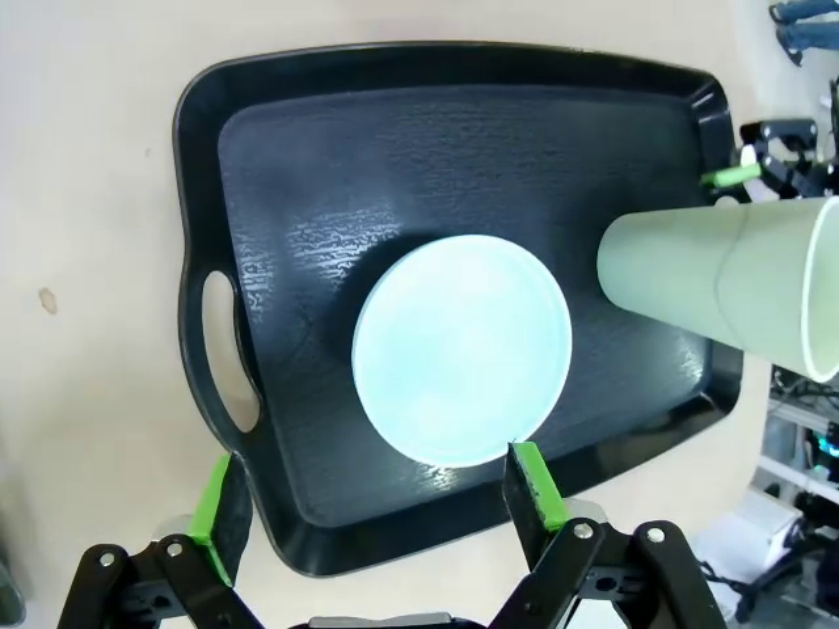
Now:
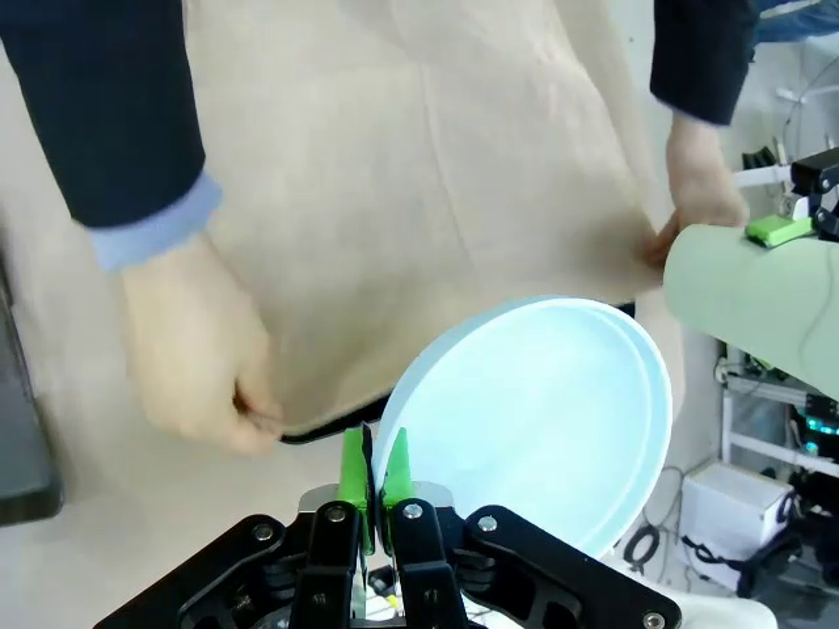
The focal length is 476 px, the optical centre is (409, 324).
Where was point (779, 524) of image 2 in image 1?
[784, 549]
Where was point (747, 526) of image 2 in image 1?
[754, 548]
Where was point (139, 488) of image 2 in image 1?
hidden
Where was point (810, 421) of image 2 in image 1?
[821, 442]
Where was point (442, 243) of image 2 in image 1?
hidden
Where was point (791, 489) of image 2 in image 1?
[800, 515]
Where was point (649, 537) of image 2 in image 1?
hidden
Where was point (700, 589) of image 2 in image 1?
hidden
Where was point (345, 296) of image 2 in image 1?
hidden
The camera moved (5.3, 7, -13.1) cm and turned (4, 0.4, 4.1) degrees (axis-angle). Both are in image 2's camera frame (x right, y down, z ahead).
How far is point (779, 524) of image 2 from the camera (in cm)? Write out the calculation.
Match in image 1: (784, 549)
Lens distortion: too large to triangulate
Depth ≈ 144.1 cm
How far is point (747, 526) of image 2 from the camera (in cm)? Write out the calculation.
Match in image 1: (754, 548)
Lens distortion: too large to triangulate
Depth ≈ 147.4 cm
